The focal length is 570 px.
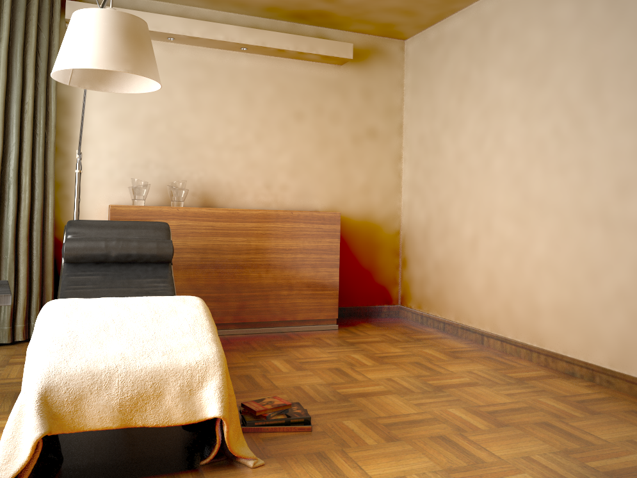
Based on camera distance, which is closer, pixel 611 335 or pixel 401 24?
pixel 611 335

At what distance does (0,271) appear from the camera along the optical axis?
355 centimetres

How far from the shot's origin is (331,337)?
13.4 feet

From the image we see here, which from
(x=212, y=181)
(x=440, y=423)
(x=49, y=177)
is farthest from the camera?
(x=212, y=181)

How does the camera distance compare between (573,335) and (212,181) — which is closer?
(573,335)

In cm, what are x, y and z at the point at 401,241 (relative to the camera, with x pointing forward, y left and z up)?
(507, -74, -2)

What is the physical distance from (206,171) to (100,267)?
152cm

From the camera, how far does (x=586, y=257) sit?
3175 millimetres

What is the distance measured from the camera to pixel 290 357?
3490 millimetres

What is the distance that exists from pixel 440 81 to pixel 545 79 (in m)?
1.17

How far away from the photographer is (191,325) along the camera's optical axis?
82.4 inches

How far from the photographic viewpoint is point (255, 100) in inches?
178

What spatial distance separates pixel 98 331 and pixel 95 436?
498 mm

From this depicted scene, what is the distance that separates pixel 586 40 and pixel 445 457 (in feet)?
7.93

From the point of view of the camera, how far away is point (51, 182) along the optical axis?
3.78 m

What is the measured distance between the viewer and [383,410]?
8.53ft

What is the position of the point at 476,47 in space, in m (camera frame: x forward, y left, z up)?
(4.05, -1.16, 1.41)

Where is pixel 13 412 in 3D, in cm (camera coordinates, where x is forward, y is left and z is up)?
(174, 91, -52)

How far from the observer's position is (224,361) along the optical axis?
78.4 inches

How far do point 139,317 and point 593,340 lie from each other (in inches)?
94.9

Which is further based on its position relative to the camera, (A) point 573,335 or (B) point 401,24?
(B) point 401,24

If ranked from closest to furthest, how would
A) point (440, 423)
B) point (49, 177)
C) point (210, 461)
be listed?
1. point (210, 461)
2. point (440, 423)
3. point (49, 177)

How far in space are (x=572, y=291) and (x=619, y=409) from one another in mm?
750
